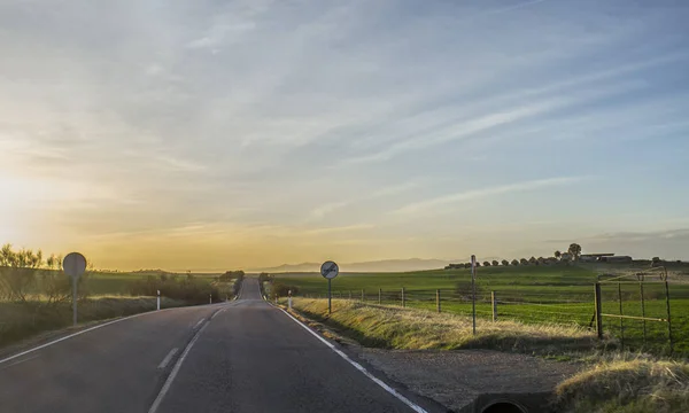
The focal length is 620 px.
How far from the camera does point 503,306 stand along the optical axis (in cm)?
4672

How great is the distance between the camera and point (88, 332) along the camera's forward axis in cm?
2064

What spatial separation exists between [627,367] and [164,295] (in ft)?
217

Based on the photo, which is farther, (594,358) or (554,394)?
(594,358)

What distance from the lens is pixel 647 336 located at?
22266mm

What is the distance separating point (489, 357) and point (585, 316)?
20.1 m

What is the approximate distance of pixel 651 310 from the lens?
36.6 metres

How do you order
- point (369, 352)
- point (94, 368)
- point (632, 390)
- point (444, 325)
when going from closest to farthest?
point (632, 390) < point (94, 368) < point (369, 352) < point (444, 325)

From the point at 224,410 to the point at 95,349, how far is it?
8.66 m

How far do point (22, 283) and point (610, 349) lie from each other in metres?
26.3

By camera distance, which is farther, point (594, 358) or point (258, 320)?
point (258, 320)

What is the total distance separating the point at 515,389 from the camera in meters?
9.80

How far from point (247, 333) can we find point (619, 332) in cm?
1401

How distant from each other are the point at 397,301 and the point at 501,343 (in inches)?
1538

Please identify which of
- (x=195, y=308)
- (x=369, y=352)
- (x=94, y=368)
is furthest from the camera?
(x=195, y=308)

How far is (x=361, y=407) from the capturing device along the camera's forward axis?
871cm

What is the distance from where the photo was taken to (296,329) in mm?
22422

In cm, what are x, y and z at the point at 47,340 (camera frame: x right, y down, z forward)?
(-889, 401, 1844)

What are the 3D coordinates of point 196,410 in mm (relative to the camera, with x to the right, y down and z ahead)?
(-2074, 2865, 8656)

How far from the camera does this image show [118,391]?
10.0 m

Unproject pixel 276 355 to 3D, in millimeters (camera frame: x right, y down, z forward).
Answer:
(-1650, 3592, 14875)

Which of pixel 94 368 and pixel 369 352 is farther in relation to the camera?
pixel 369 352

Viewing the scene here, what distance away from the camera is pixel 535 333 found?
651 inches
